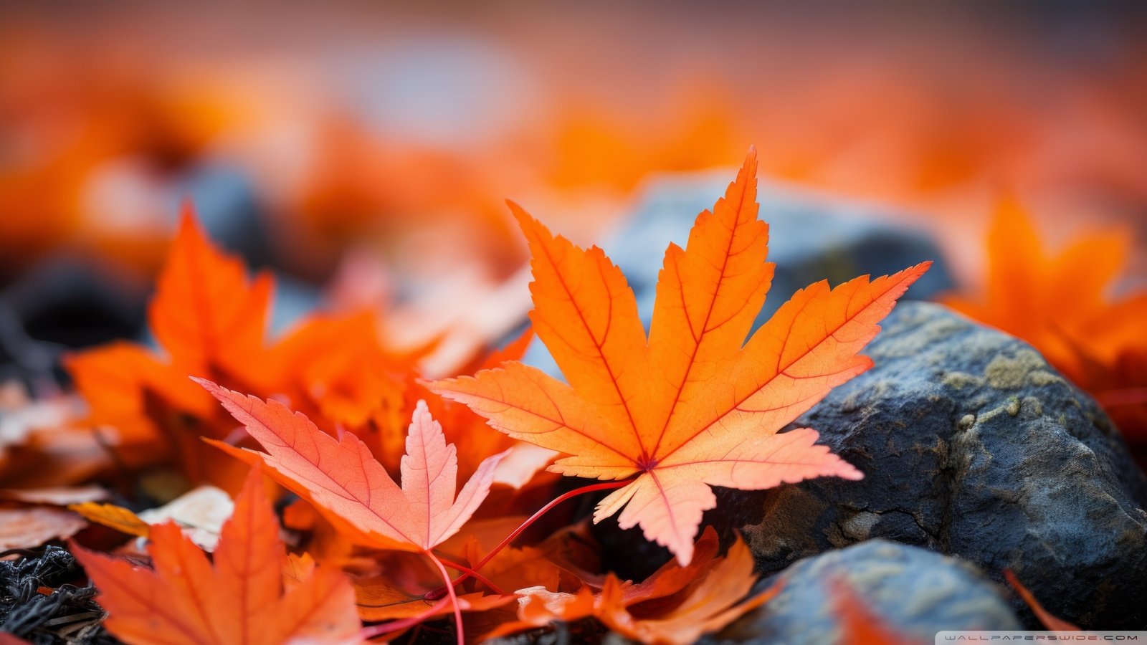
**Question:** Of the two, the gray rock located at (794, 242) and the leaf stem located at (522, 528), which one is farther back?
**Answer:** The gray rock lies farther out.

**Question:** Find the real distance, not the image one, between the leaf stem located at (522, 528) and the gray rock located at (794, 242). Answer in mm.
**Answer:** Best guess: 105mm.

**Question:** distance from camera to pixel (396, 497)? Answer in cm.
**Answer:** Looks like 13.2cm.

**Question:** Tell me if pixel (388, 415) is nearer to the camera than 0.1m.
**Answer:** No

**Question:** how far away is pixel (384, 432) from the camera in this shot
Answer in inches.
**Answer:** Maybe 6.3in.

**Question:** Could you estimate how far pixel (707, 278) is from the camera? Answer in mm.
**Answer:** Approximately 134mm.

